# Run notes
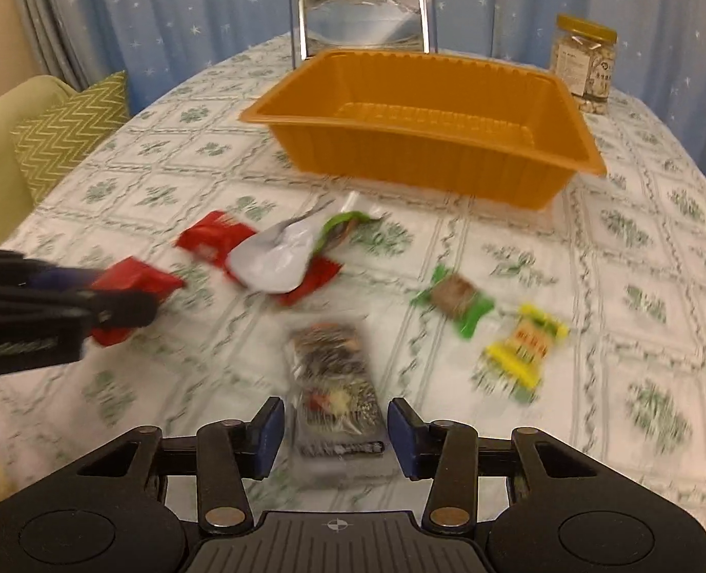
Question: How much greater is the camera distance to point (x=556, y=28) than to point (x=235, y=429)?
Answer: 30.9 cm

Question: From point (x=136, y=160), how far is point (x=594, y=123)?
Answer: 57.4 cm

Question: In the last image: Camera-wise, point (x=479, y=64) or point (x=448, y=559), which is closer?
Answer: point (x=448, y=559)

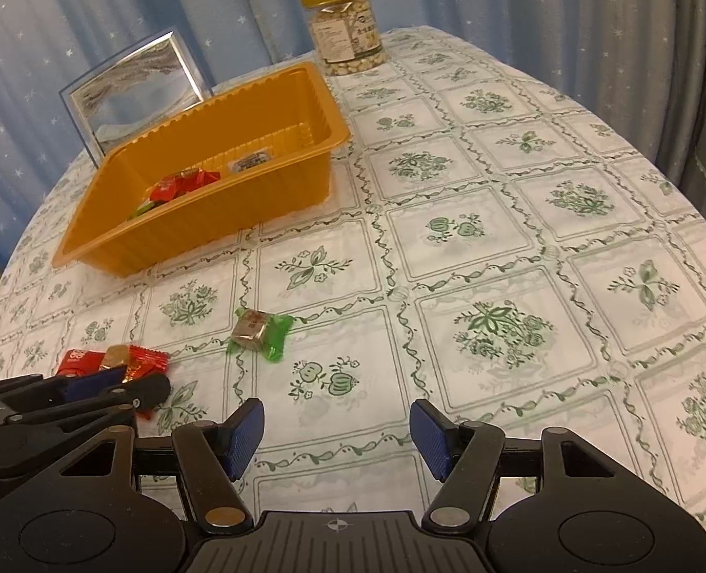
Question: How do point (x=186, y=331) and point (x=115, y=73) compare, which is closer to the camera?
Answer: point (x=186, y=331)

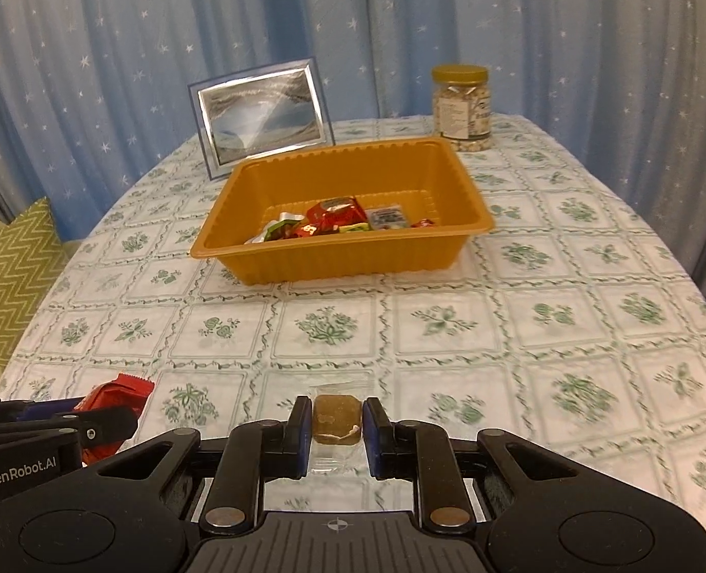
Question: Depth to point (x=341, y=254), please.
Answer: 33.7 cm

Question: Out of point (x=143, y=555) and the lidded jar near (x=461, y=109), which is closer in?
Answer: point (x=143, y=555)

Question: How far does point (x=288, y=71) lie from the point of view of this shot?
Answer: 55.9 cm

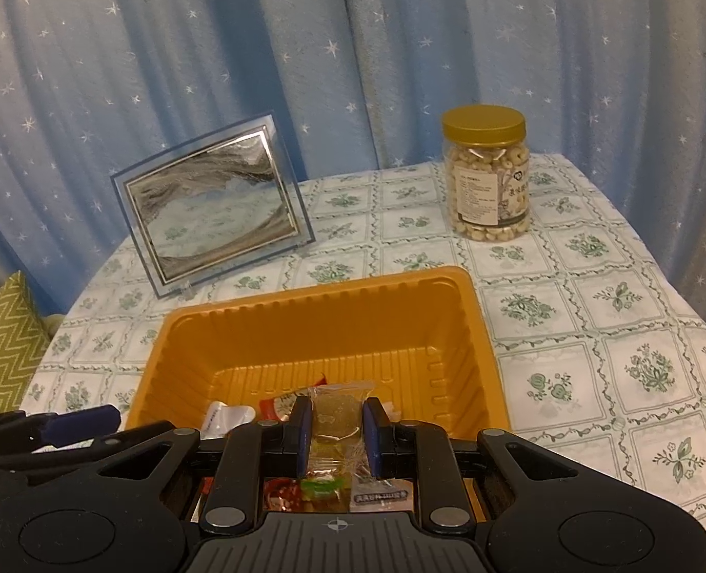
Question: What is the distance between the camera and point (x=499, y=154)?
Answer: 35.8 cm

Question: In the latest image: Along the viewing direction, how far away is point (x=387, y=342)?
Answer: 32.3 cm

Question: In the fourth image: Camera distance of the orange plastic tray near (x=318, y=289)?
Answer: 30.7 cm

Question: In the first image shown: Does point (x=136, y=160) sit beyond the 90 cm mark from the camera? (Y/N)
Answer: N

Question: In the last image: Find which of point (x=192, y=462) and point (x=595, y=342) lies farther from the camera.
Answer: point (x=595, y=342)

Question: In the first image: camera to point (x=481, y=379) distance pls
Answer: 17.9 cm

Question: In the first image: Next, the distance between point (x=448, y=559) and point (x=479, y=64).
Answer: 42.6 cm

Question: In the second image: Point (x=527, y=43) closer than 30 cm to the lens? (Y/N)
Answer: N

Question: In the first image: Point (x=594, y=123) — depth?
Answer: 40.5 cm

